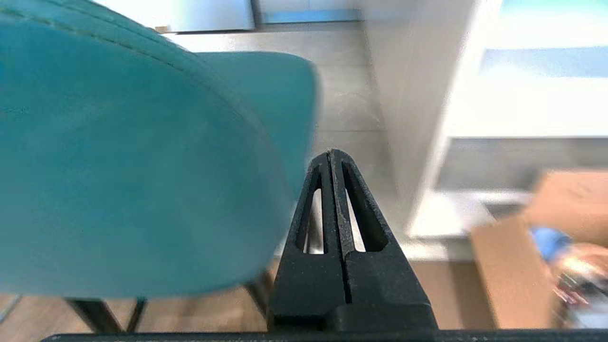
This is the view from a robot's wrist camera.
How far from the camera would you say the spot at (135,251) is (cm)? Leave out the unit. Answer: 22.3
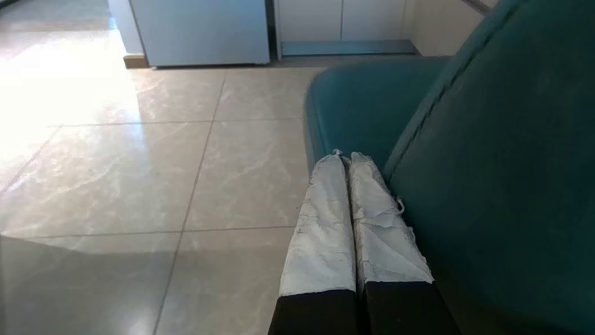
How far from the camera would you say the spot at (128,203) is (cm)? Leave out the unit. Answer: 116.6
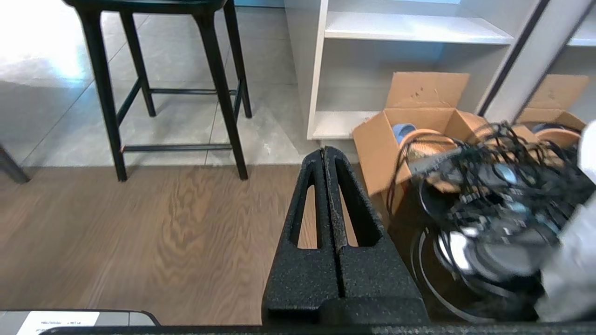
How far from the camera would you say the spot at (219,169) is (cm)? Leave out the unit. Answer: 107.1
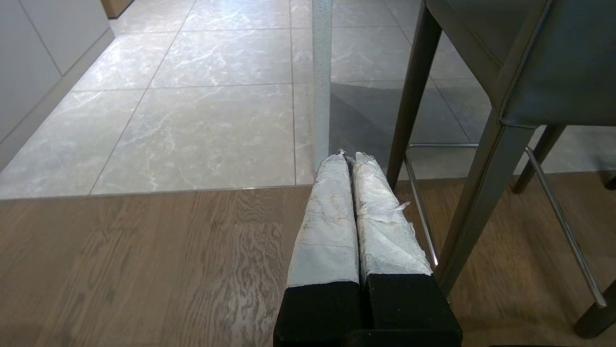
How far from the camera would you say the spot at (523,324) is (cm)? Leave out the unit. Answer: 75.0
